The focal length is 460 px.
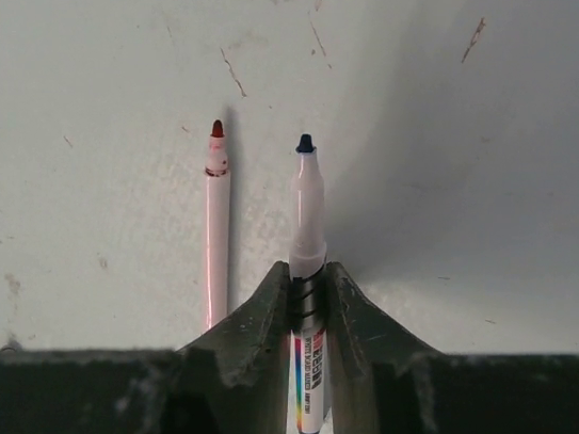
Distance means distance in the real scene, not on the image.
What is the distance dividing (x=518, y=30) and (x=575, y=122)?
25 mm

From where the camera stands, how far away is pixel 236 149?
14.6cm

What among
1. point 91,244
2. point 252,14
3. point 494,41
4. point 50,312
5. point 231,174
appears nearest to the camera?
point 494,41

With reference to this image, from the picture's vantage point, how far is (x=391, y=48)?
0.115 metres

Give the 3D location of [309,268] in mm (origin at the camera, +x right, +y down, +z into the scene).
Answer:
(6, 14, 125)

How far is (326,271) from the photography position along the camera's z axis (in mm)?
131

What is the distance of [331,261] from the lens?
150mm

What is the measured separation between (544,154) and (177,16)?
10.8 centimetres

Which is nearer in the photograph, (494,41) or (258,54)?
(494,41)

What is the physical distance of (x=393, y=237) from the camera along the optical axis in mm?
136

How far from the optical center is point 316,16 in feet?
0.392

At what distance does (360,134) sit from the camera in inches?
5.03

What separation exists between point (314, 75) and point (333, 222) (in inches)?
1.75

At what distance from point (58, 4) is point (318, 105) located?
95mm

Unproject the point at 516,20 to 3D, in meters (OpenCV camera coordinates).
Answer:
(0.052, -0.045, 0.101)

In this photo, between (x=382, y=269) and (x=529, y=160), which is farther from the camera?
(x=382, y=269)

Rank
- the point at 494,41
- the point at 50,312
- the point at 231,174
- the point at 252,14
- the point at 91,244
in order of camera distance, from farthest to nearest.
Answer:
the point at 50,312 > the point at 91,244 > the point at 231,174 > the point at 252,14 > the point at 494,41

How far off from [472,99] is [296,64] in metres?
0.048

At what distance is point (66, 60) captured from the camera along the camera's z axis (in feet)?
0.526

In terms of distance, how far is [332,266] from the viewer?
0.437ft

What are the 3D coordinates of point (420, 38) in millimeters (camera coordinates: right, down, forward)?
(32, -44, 111)

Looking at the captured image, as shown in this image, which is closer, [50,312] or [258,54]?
[258,54]

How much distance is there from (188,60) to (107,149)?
51 millimetres
